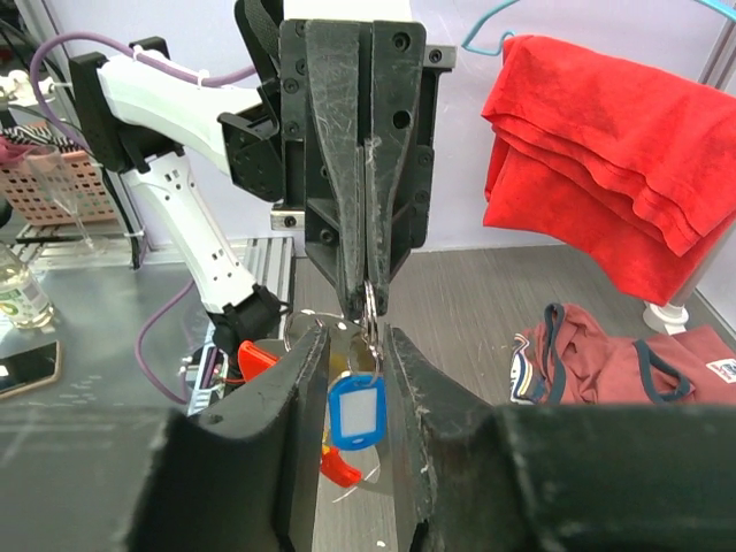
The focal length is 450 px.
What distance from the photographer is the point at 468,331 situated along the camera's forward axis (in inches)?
28.68

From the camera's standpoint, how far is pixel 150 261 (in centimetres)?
87.0

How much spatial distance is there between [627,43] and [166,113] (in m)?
0.701

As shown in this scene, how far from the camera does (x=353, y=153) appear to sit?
174 millimetres

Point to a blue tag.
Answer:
[354, 415]

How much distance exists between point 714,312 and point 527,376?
1.283 feet

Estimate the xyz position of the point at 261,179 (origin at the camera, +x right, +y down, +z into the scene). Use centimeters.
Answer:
(-7.5, -7.6, 33.7)

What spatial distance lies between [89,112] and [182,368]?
378mm

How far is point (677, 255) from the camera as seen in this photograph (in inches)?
21.29

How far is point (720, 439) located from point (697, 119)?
21.79 inches

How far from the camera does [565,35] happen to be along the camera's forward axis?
0.689 m

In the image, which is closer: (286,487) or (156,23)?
(286,487)

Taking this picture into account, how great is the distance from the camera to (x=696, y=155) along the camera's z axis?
46.5cm

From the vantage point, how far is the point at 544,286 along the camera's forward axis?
80.0cm

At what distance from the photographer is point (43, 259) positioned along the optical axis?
2.881ft

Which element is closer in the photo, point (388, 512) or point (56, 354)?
point (388, 512)

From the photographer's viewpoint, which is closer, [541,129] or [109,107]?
[109,107]

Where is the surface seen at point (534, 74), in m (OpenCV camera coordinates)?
(0.213, -0.256, 0.555)
